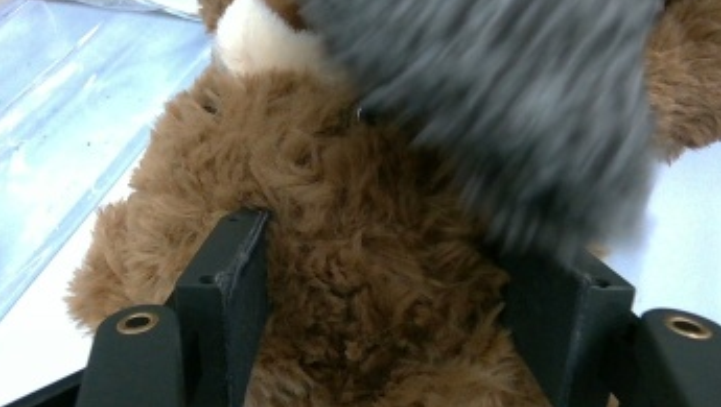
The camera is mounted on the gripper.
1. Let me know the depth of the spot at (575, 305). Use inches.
Roughly 2.8 inches from the viewpoint.
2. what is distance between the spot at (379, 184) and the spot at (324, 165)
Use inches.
Around 0.5 inches.
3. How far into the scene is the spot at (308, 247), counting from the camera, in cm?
9.0 centimeters, roughly.
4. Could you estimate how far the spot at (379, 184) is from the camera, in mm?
Around 91 millimeters.
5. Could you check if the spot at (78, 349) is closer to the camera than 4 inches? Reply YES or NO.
NO
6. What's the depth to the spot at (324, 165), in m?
Around 0.091 meters.
